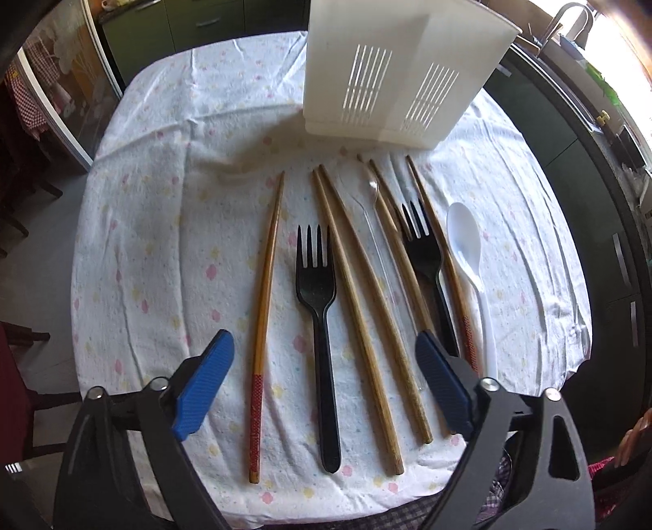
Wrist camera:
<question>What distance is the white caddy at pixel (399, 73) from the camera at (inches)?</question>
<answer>5.2 in</answer>
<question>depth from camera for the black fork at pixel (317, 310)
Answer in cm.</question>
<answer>15.7 cm</answer>
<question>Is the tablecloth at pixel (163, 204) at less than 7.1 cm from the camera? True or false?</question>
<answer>false</answer>
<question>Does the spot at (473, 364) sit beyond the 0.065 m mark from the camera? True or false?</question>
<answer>true</answer>
